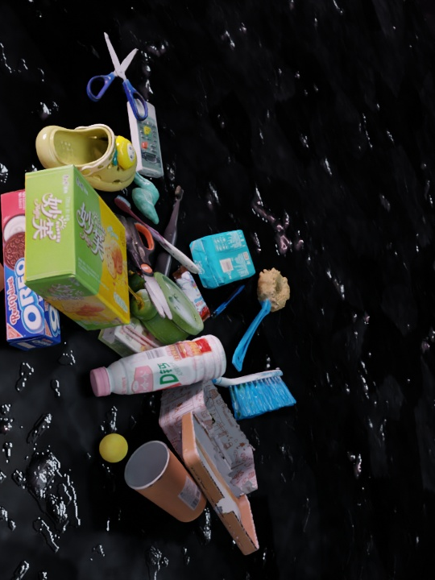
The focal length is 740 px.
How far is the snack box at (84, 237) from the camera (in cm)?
99.5
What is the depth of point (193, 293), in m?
1.26
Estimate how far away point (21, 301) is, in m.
0.96
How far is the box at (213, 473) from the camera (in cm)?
107.9
